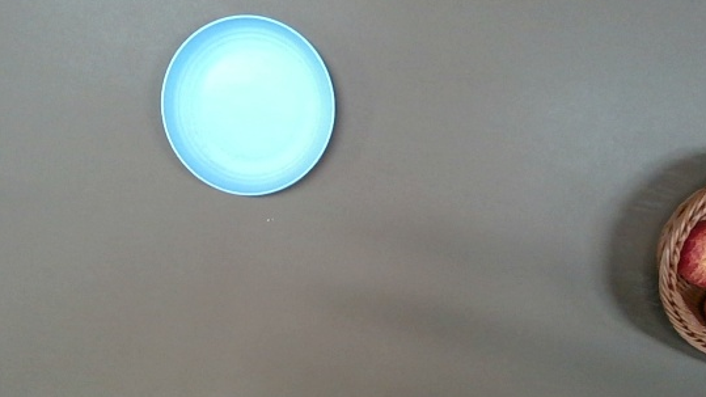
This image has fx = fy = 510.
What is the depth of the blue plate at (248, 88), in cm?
57.3
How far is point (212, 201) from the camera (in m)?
0.63
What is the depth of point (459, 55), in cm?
58.5
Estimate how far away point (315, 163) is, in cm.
59.8
